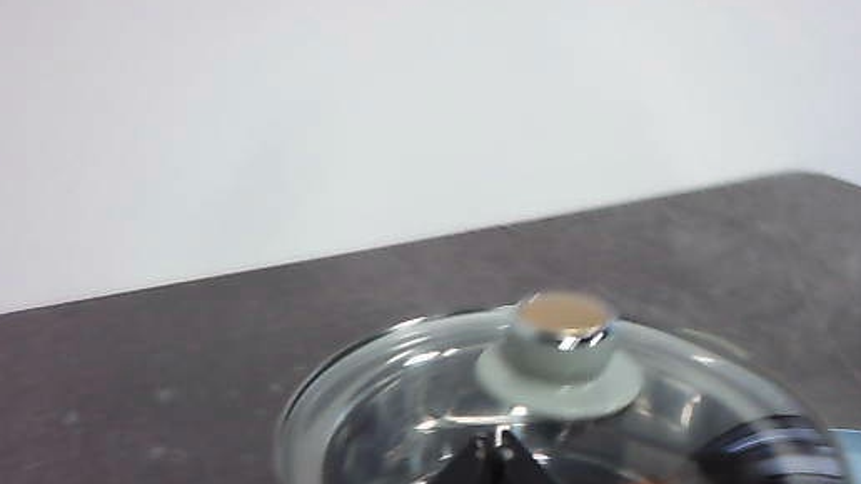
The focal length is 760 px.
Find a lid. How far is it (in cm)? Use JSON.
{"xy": [689, 454], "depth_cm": 38.4}
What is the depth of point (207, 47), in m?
0.679
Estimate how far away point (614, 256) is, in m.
0.856
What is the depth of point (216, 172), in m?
0.731
